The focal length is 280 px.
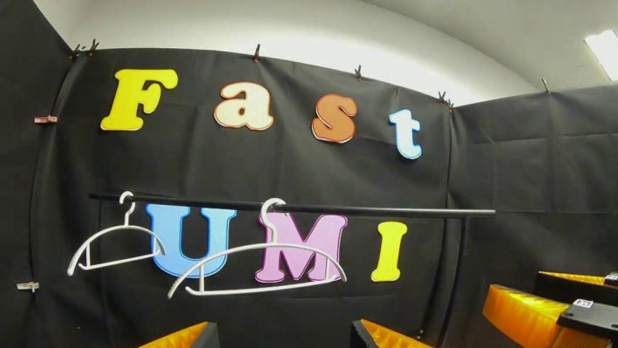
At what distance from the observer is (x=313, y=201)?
1.11 metres

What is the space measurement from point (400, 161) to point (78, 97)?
1486mm

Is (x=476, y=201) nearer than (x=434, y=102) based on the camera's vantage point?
Yes

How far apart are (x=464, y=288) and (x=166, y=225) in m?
1.38

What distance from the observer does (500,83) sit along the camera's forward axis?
2110 mm

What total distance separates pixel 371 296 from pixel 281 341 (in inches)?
17.67

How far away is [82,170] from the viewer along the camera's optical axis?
0.83 metres

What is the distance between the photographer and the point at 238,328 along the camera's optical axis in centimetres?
89.7

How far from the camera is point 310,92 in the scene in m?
1.19

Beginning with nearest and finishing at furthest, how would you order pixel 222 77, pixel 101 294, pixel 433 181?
pixel 101 294 < pixel 222 77 < pixel 433 181

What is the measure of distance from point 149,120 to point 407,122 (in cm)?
114.4

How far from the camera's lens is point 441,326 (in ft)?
3.61

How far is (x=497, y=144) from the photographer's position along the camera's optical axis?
1.12 m

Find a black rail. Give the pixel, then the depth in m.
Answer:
(295,208), 0.521 m

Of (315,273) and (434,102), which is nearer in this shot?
(315,273)

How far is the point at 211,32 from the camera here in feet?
4.92

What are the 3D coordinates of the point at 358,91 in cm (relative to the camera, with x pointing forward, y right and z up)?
(124.7, 23.7, 44.3)

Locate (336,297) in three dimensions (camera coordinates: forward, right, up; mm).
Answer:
(1049, 126, -579)
